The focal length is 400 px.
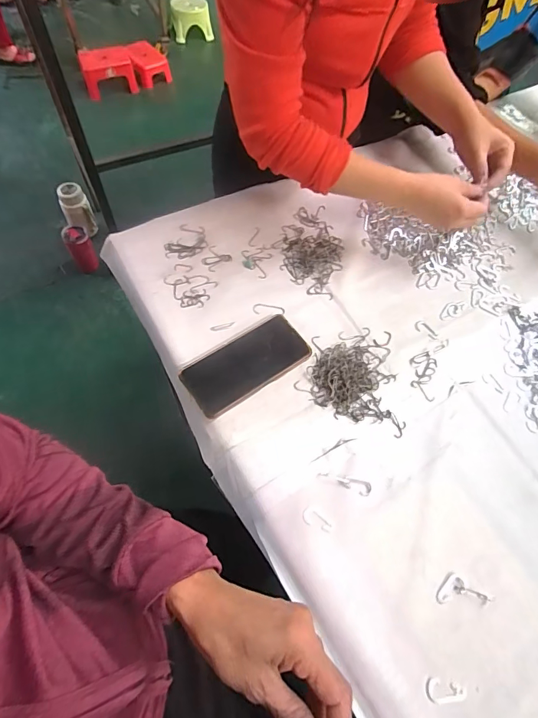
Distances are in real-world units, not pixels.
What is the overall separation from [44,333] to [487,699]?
1.55 metres

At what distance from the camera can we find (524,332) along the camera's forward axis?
599 mm

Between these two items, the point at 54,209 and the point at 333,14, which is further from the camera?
the point at 54,209

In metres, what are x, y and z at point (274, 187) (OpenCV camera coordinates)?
(0.010, -0.297, 0.698)

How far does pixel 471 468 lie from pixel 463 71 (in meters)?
0.68

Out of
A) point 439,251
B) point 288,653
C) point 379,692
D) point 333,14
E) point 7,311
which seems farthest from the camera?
point 7,311

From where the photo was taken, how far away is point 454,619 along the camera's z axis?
16.52 inches

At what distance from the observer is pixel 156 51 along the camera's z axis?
84.80 inches

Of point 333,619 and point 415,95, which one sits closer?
point 333,619

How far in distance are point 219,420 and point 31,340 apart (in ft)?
4.13

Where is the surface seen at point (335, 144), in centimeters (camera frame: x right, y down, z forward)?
(8.7, -28.0, 52.6)

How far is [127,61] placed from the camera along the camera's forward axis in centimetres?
203.3

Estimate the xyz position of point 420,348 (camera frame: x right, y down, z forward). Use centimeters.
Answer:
(21.7, -1.6, 57.6)

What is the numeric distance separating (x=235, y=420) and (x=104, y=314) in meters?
1.14

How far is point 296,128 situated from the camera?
20.12 inches

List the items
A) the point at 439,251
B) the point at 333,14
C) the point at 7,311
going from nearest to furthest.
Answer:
the point at 333,14
the point at 439,251
the point at 7,311

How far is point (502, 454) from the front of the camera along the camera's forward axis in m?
0.51

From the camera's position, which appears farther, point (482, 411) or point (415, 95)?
point (415, 95)

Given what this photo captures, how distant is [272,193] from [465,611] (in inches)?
25.28

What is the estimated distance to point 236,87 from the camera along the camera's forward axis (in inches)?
19.39

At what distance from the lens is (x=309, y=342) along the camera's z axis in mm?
565

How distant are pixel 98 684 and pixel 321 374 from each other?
0.38 metres

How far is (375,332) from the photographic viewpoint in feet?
1.91
